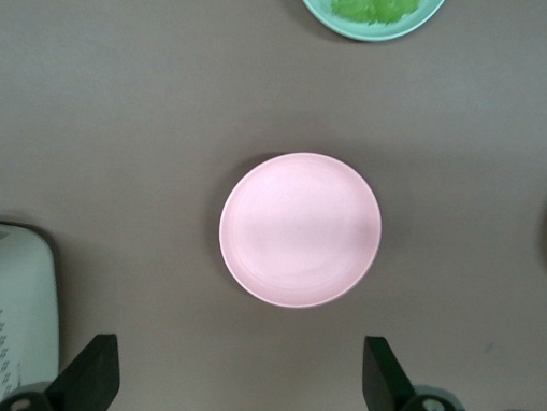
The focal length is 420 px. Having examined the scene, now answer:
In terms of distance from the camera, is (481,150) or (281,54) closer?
(281,54)

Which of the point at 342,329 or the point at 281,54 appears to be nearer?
the point at 281,54

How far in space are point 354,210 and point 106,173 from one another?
1.002ft

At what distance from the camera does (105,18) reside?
1.484 feet

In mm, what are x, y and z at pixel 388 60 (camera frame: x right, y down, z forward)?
(138, -174, 501)

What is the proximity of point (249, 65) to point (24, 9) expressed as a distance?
25.0cm

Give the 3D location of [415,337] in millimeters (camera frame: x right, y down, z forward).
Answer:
(203, 189, 598)

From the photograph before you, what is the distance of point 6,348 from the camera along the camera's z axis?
39.7 cm

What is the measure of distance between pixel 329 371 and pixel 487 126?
395 millimetres

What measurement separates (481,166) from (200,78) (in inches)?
14.85

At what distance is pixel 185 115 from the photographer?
487mm

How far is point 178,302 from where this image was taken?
542 millimetres

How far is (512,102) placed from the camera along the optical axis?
0.533 m

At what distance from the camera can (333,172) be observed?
1.685 feet

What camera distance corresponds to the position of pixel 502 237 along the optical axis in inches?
22.70

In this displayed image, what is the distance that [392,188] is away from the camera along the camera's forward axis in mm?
541

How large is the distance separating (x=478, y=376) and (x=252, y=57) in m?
0.562

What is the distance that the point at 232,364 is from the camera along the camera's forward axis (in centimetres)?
57.2

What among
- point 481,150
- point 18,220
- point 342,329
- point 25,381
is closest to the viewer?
point 25,381

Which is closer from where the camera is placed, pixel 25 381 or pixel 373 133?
pixel 25 381

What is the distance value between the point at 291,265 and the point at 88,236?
257mm

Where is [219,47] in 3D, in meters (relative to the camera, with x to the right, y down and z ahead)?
(-0.062, -0.180, 0.474)

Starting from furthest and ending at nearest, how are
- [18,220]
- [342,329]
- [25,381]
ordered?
1. [342,329]
2. [18,220]
3. [25,381]
